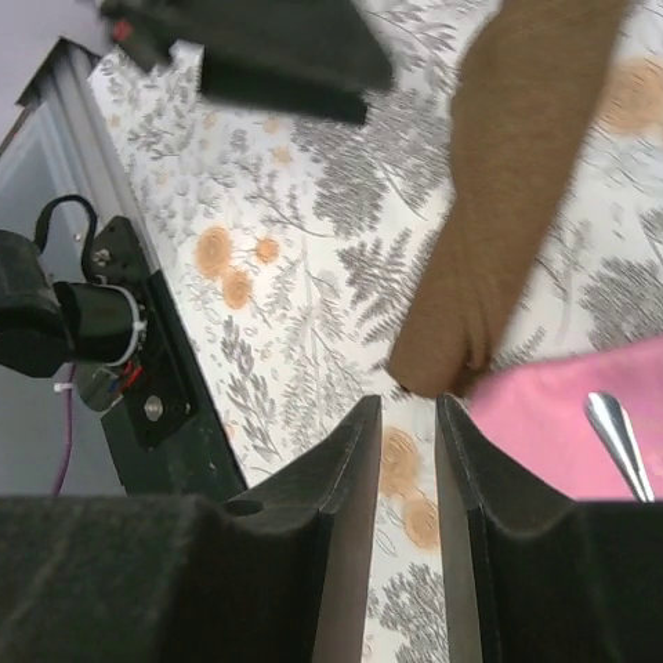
How far forward along the gripper's axis does the brown napkin near (536, 68) sit relative to the gripper's fingertips, in cm? Use a full sentence.
Answer:
The remaining forward travel before the fingers are even with the brown napkin near (536, 68) is 18.4 cm.
In the photo, does the brown napkin near (536, 68) appear to the left of the hand? Yes or no?
Answer:
no
